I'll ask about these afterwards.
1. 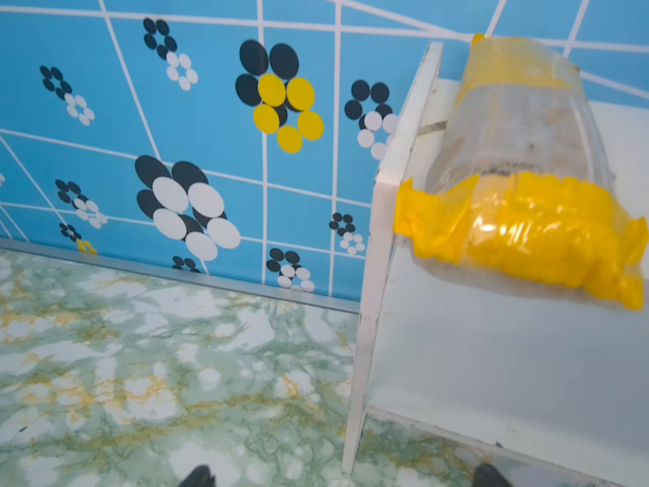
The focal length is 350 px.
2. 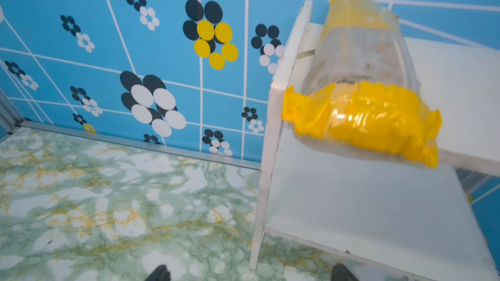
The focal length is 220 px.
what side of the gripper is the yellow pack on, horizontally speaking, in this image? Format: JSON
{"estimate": "right"}
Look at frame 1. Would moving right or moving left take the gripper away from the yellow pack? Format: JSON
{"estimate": "left"}
